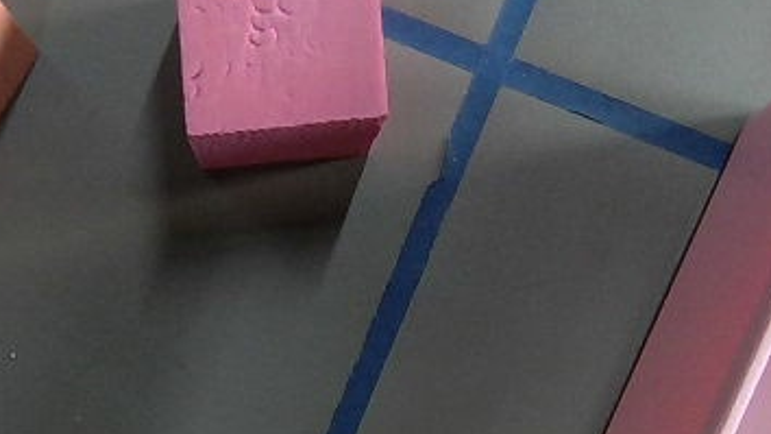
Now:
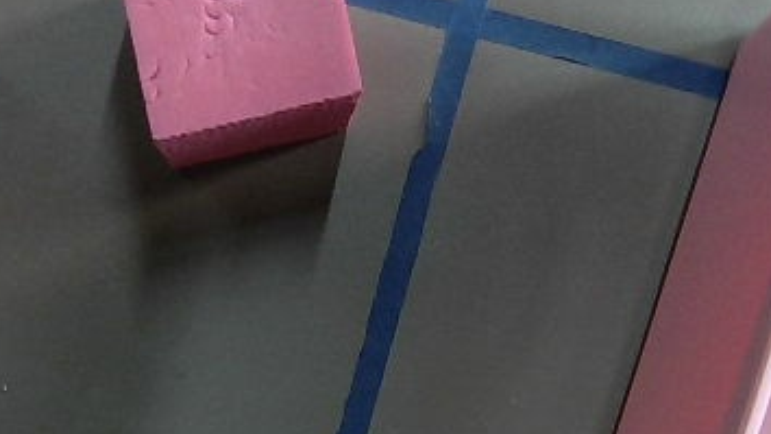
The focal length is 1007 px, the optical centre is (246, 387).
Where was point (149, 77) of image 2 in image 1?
[191, 76]
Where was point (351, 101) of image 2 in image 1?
[376, 124]
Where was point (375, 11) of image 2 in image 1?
[409, 47]
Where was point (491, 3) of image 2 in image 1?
[518, 53]
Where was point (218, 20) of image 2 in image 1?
[262, 32]
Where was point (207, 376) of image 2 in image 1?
[207, 368]
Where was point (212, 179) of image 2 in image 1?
[236, 184]
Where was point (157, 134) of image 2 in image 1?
[192, 130]
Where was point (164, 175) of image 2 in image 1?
[191, 173]
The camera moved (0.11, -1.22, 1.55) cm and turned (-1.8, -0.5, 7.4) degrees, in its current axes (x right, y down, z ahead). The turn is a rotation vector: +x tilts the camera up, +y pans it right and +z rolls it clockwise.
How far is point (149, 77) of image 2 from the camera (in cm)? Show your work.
In image 1: (191, 76)
Lens distortion: small
Without the rotation = (191, 76) rotated by (1.8, 0.5, -7.4) degrees = (157, 51)
Parallax in y = 51 - 77 = -26 px
Pixels from centre = 51 - 387 = -336 px
Depth = (focal length × move down - pixels from centre × move ahead) / parallax = (1007 × (-1.22) - (-336) × 1.55) / (-26) = (-1228.54 - (-520.8)) / (-26) = -707.74 / (-26) = 27.2 cm
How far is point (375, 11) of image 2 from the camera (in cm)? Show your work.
In image 1: (409, 47)
Lens distortion: small
Without the rotation = (409, 47) rotated by (1.8, 0.5, -7.4) degrees = (372, -8)
Parallax in y = -8 - 11 = -19 px
Pixels from centre = -8 - 387 = -395 px
Depth = (focal length × move down - pixels from centre × move ahead) / parallax = (1007 × (-1.22) - (-395) × 1.55) / (-19) = (-1228.54 - (-612.25)) / (-19) = -616.29 / (-19) = 32.4 cm
